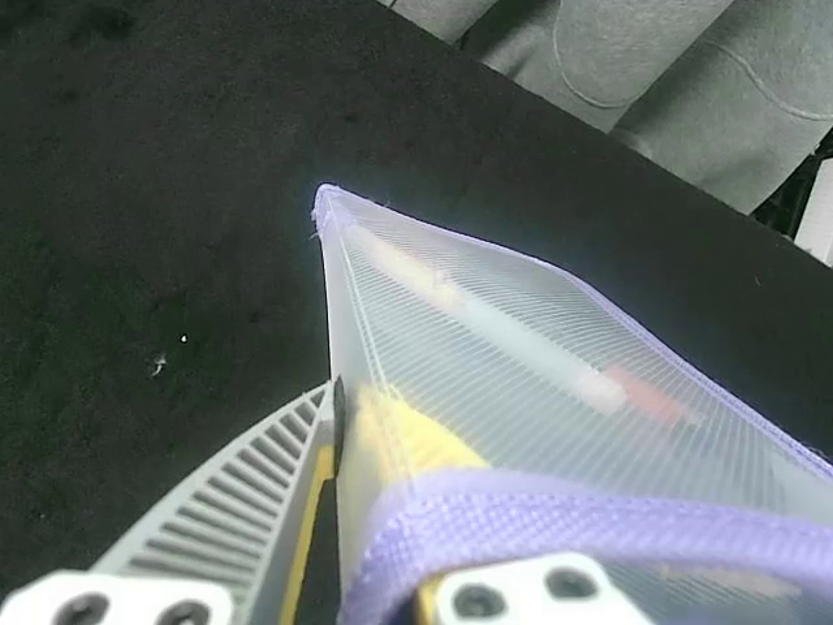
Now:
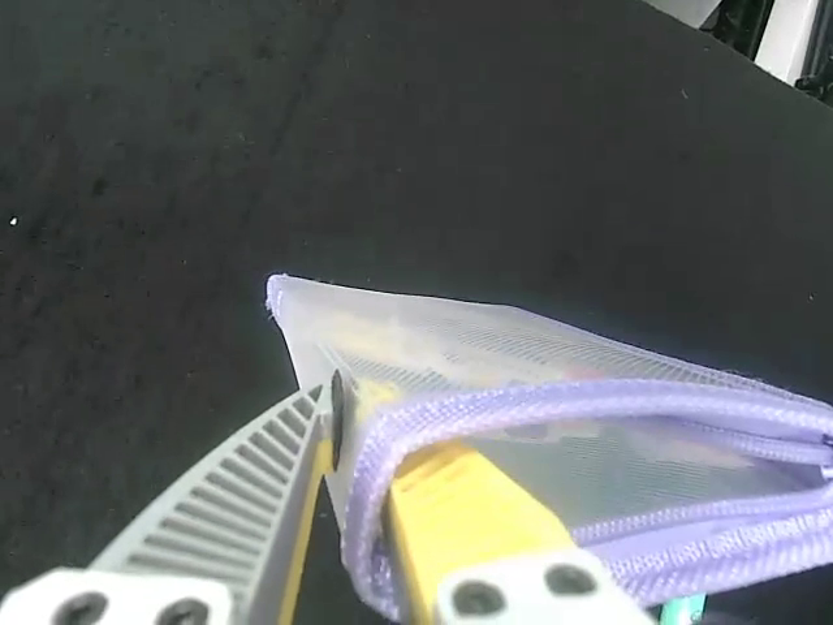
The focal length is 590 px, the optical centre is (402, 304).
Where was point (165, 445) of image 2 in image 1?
hidden
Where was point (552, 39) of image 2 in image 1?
[664, 212]
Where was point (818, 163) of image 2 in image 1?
out of view
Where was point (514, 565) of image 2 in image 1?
on the gripper
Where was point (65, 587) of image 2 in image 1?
on the gripper
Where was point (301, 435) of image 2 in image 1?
on the gripper
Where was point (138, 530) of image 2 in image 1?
on the gripper
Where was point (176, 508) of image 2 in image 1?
on the gripper
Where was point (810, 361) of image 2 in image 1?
out of view
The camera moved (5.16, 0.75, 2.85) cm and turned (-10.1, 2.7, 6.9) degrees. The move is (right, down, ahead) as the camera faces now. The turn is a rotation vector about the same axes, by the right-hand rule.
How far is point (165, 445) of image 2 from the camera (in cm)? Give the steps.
Match in image 1: hidden, so can't triangulate
Estimated depth ≈ 28.2 cm
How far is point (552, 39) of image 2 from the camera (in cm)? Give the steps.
Match in image 1: (664, 212)
Lens distortion: small
With the camera's turn undone = (664, 212) rotated by (10.1, -2.7, -6.9) degrees = (624, 74)
Shift in x = 624 - 552 = 72 px
Pixels from centre = 624 - 402 = 222 px
Depth = (focal length · move right - pixels from centre · move ahead) / shift = (590 · 5.16 - 222 · 2.85) / 72 = (3044.4 - 632.7) / 72 = 2411.7 / 72 = 33.5 cm
